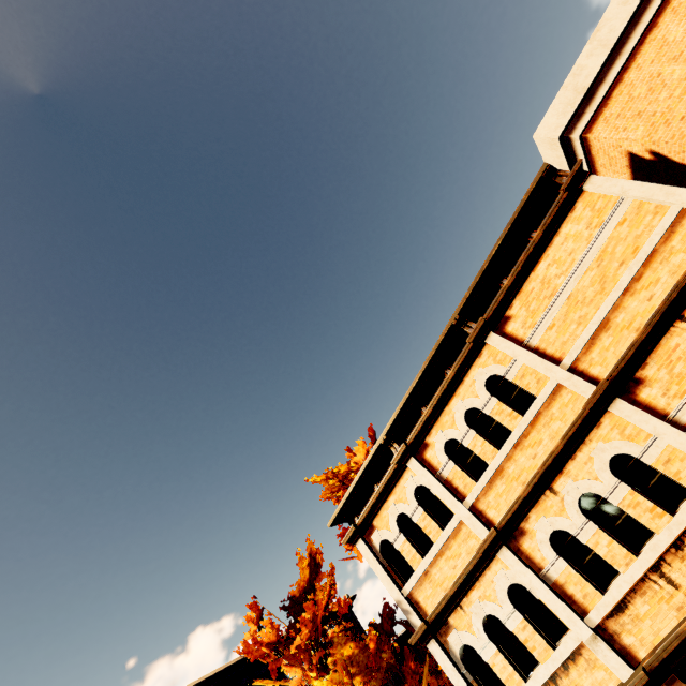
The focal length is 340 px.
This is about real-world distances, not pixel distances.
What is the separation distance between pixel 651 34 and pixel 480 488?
35.2 ft

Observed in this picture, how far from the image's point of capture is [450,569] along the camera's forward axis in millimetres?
8297

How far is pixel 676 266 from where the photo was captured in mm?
6500

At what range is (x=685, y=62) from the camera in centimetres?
698

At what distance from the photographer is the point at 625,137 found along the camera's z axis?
24.5ft

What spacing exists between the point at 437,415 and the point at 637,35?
968cm

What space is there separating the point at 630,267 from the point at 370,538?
927cm

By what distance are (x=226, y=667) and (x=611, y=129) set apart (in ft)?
107

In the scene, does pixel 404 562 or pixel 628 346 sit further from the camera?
pixel 404 562

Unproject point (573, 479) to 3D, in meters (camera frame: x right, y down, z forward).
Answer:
(4.71, 2.79, 6.99)

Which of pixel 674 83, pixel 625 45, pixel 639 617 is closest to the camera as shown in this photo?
pixel 639 617

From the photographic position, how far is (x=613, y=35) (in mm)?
7719

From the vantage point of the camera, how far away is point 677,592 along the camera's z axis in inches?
228

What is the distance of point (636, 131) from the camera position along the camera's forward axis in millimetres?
7344

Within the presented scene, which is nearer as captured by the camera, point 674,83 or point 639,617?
point 639,617

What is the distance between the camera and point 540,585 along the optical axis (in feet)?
22.7

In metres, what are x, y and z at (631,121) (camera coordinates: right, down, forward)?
(6.25, -4.79, 7.43)

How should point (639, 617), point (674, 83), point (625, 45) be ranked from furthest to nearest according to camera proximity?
point (625, 45) > point (674, 83) > point (639, 617)

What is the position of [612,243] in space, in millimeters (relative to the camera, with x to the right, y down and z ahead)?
(5692, -2093, 7242)

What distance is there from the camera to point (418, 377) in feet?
30.6

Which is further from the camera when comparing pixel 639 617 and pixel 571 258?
pixel 571 258

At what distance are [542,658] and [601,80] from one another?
41.0 feet

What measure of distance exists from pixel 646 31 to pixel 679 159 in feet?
9.84
